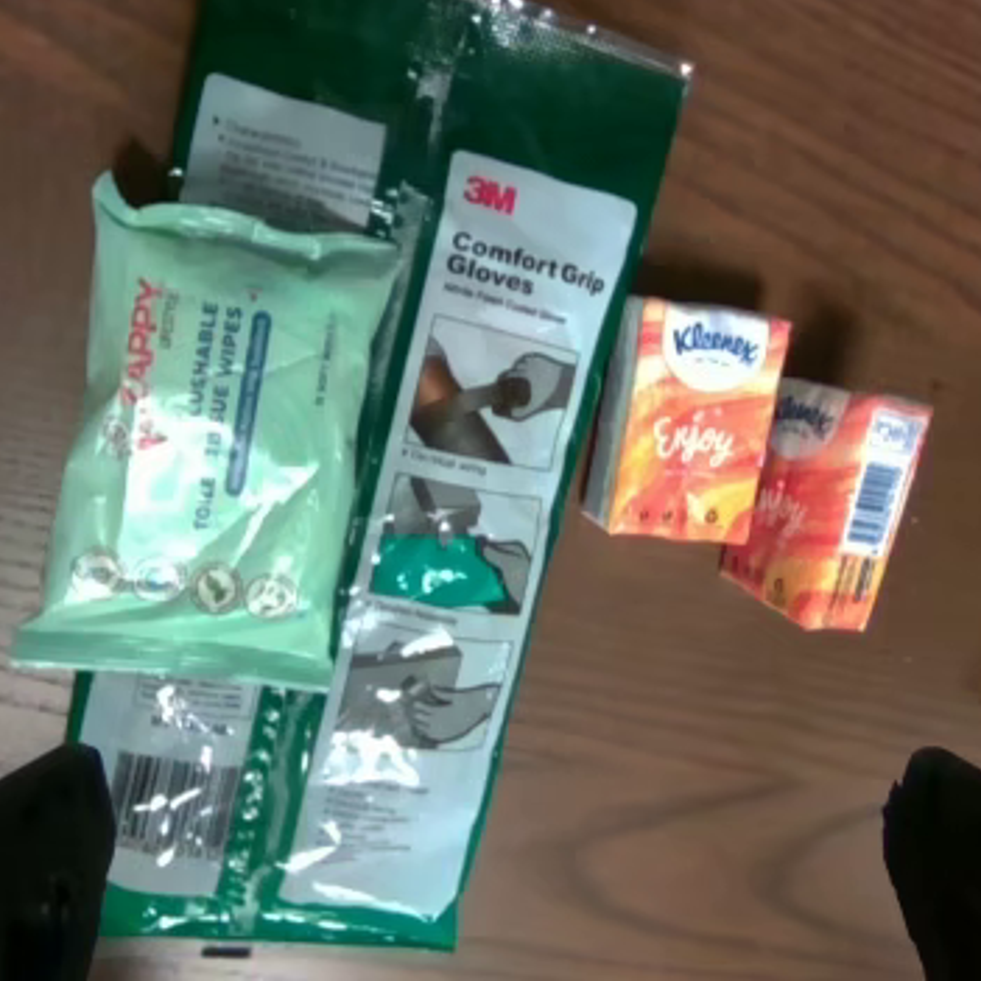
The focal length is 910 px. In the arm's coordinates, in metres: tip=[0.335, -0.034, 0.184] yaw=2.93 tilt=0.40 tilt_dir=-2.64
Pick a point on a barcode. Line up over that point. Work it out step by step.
Barcode: pixel (171, 795)
Spot straight below the gripper: (310, 489)
Offset right in the picture ≈ -0.043 m
Offset up in the picture ≈ -0.097 m
Picture right, in the arm's axes = (cos(yaw), sin(yaw)) = (cos(2.93), sin(2.93)) = (-0.978, 0.210)
Picture up, in the arm's axes = (-sin(yaw), cos(yaw)) = (-0.210, -0.978)
Move = offset right * picture right + offset up * picture up = -0.043 * (-0.978, 0.210) + (-0.097) * (-0.210, -0.978) = (0.062, 0.086) m
Goal = tip + move = (0.335, -0.034) + (0.062, 0.086) = (0.397, 0.052) m
Length of the move = sqrt(0.062^2 + 0.086^2) = 0.106 m
Lined up already (within 0.02 m)? 0.106 >= 0.02, so no
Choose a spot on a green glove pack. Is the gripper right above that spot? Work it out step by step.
Green glove pack: pixel (434, 118)
Spot straight below the gripper: (310, 489)
Offset right in the picture ≈ 0.039 m
Offset up in the picture ≈ 0.100 m
Picture right, in the arm's axes = (cos(yaw), sin(yaw)) = (cos(2.93), sin(2.93)) = (-0.978, 0.210)
Picture up, in the arm's axes = (-sin(yaw), cos(yaw)) = (-0.210, -0.978)
Move = offset right * picture right + offset up * picture up = 0.039 * (-0.978, 0.210) + 0.100 * (-0.210, -0.978) = (-0.059, -0.090) m
Goal = tip + move = (0.335, -0.034) + (-0.059, -0.090) = (0.276, -0.124) m
Length of the move = sqrt((-0.059)^2 + (-0.090)^2) = 0.108 m
Lined up (within 0.02 m)? 0.108 >= 0.02, so no
